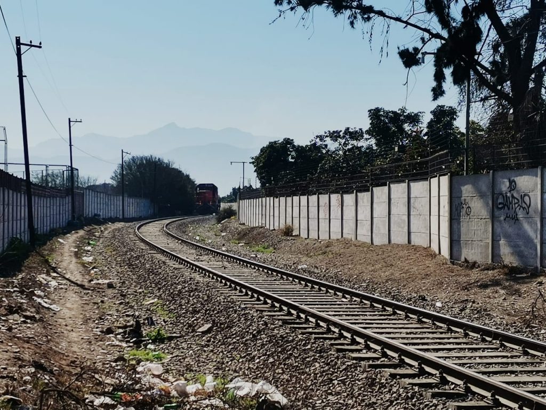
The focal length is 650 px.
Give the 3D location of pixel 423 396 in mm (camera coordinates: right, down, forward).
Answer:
(1619, 2055, 6973)

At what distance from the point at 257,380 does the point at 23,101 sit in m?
28.6

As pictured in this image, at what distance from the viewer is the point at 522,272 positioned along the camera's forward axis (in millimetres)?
15461

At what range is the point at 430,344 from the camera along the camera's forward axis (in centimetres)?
972

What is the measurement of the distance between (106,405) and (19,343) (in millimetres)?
3849

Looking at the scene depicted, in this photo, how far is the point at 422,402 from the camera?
22.3 feet

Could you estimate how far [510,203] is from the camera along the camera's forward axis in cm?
1619

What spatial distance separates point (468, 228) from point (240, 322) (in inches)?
344

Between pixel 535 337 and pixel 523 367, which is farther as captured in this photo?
pixel 535 337

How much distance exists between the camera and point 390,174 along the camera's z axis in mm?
26234

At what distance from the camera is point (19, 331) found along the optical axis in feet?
37.3

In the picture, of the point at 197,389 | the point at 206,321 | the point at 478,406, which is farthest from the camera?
the point at 206,321

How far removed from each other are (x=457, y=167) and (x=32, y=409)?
17.5 m

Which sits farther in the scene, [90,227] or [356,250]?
[90,227]

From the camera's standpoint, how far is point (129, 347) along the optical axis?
36.1ft

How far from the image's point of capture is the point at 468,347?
9.31 m

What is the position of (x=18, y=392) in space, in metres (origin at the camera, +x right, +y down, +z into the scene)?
(-2.72, 2.00, 6.92)

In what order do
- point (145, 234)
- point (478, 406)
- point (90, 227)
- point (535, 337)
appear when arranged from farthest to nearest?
point (90, 227) → point (145, 234) → point (535, 337) → point (478, 406)

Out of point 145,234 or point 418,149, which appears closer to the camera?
point 418,149

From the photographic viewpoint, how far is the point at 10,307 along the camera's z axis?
43.4 feet

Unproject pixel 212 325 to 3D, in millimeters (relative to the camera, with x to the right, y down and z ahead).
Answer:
(-1113, 2221, 11930)

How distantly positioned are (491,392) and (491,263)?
10498 millimetres

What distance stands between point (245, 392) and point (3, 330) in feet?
18.0
